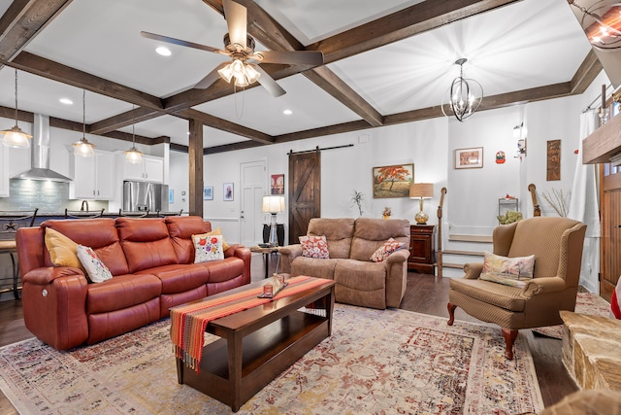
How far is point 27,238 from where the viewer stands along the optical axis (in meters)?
2.62

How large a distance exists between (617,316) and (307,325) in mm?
2123

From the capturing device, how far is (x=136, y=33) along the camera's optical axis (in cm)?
312

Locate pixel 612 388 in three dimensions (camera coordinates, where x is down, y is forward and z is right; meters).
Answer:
(0.78, 1.30, 1.31)

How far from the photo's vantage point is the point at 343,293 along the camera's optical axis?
345 centimetres

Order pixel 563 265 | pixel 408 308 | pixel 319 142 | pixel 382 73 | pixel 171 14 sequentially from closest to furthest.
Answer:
pixel 563 265 → pixel 171 14 → pixel 408 308 → pixel 382 73 → pixel 319 142

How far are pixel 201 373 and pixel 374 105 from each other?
16.0 ft

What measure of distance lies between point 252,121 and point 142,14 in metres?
3.53

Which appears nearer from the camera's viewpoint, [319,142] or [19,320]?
[19,320]

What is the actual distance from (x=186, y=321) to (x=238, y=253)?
2135mm

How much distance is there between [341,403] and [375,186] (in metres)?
4.88

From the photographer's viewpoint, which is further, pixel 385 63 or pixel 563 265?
pixel 385 63

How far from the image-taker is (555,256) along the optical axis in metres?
2.50

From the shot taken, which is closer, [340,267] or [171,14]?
[171,14]

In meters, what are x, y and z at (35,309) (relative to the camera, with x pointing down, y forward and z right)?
(0.84, 2.47, -2.26)

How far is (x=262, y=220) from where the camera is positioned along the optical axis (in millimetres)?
7770

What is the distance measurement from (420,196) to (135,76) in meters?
4.77

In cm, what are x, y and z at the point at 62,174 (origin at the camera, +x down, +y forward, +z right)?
(-68, 620, -511)

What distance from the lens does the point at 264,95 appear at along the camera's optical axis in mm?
4820

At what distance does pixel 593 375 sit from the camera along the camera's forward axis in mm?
1483

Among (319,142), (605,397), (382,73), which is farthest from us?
(319,142)

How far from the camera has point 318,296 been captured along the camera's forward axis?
7.99ft

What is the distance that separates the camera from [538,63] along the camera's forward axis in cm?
381
